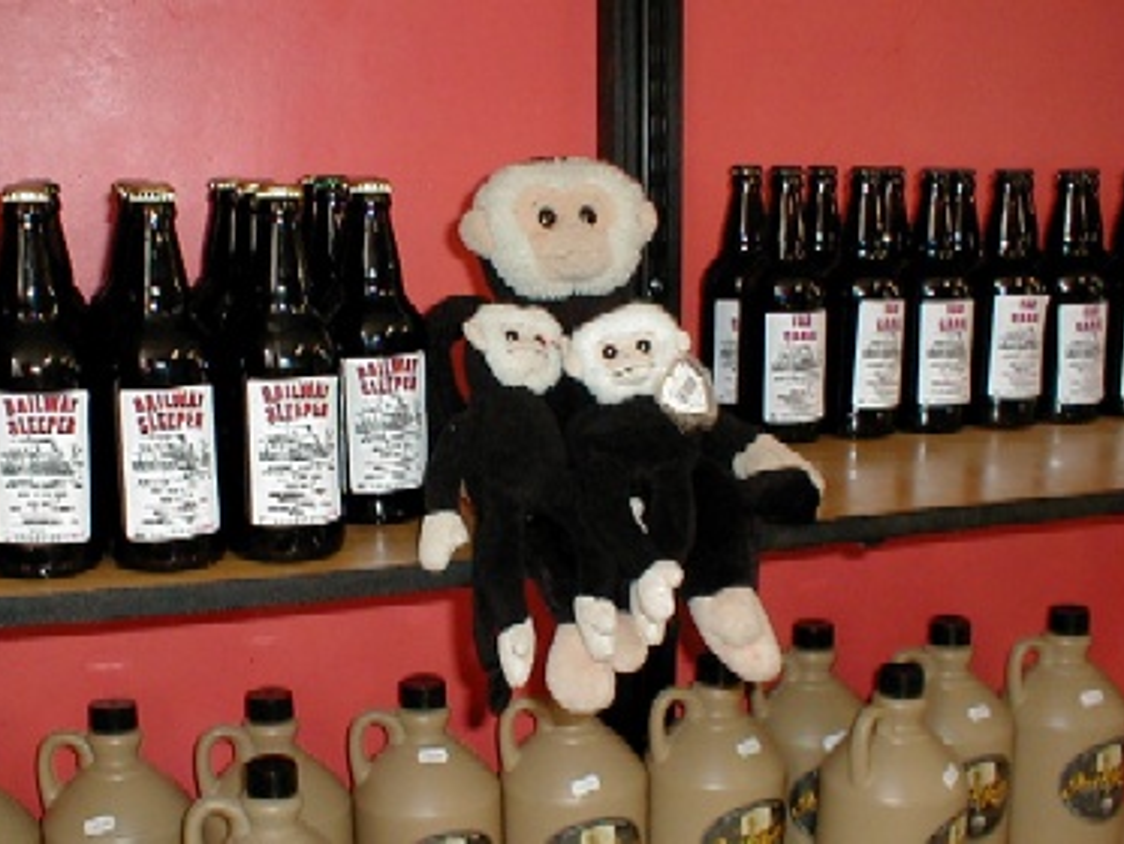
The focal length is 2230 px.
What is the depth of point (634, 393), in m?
1.467
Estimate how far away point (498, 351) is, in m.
1.467
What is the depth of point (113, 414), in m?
1.447
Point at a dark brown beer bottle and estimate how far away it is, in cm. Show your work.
Position in the image: (37, 402)
Edge pixels: (28, 185), (43, 577)
Span in pixels = √((43 − 28)² + (577 − 185)²) = 392 px
Real span ≈ 25.1 cm
Depth = focal length × real span ÷ span in pixels = 2230 × 25.1 ÷ 392 = 142.8 cm
